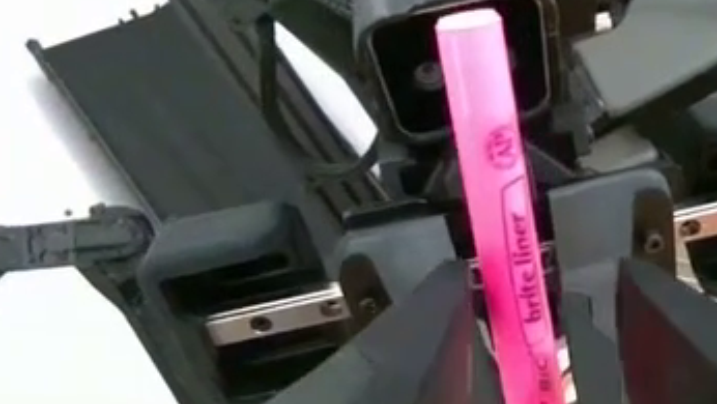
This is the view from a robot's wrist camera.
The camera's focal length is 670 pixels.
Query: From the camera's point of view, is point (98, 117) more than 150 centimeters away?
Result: Yes.
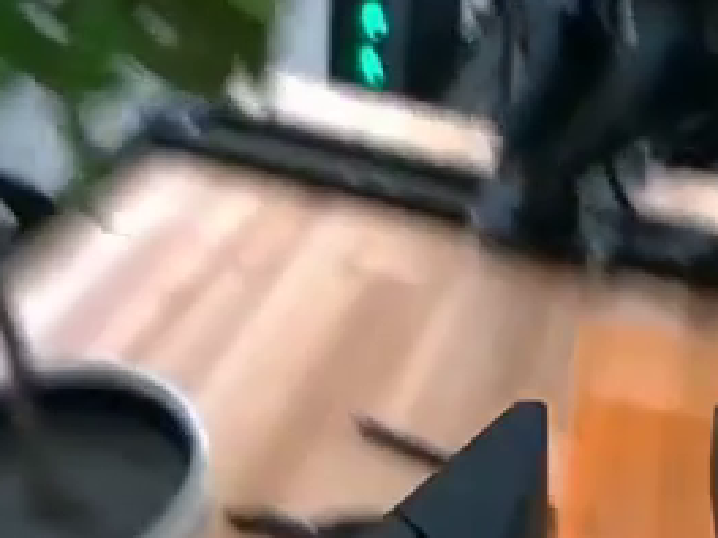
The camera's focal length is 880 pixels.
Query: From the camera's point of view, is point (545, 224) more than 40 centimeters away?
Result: Yes.
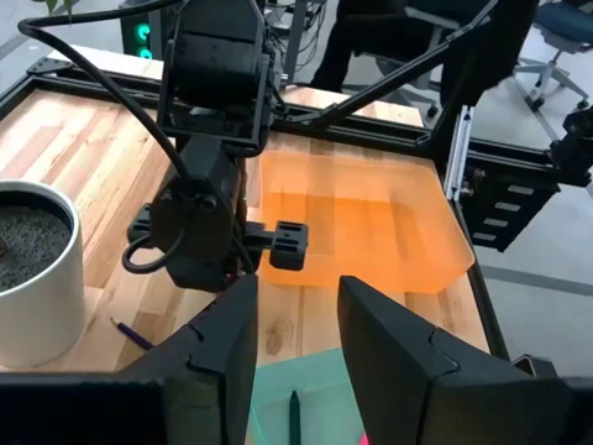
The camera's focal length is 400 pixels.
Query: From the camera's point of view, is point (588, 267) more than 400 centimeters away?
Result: No.
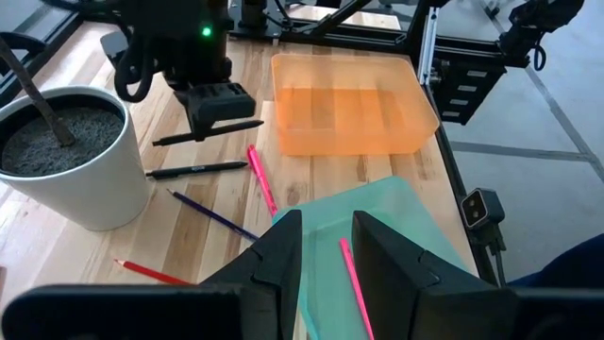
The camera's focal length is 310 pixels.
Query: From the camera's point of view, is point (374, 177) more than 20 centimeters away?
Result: Yes.
